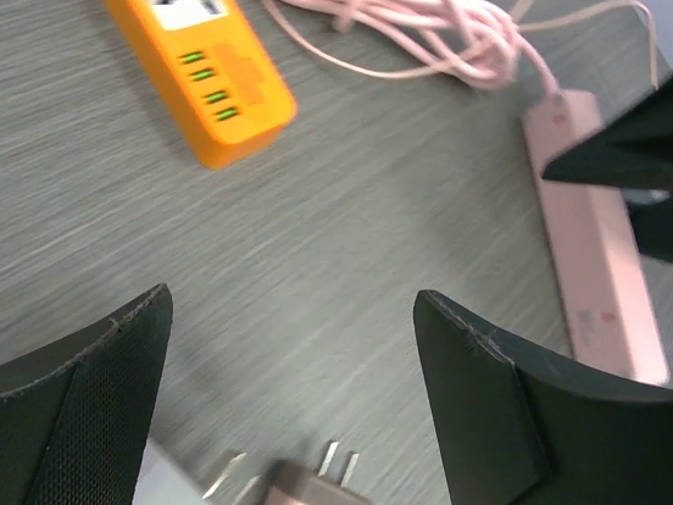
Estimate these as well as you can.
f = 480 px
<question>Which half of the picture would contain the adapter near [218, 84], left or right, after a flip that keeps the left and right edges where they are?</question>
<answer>left</answer>
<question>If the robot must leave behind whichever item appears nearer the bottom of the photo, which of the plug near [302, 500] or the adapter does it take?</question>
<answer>the adapter</answer>
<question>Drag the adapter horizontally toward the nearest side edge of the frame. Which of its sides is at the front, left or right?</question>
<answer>left</answer>
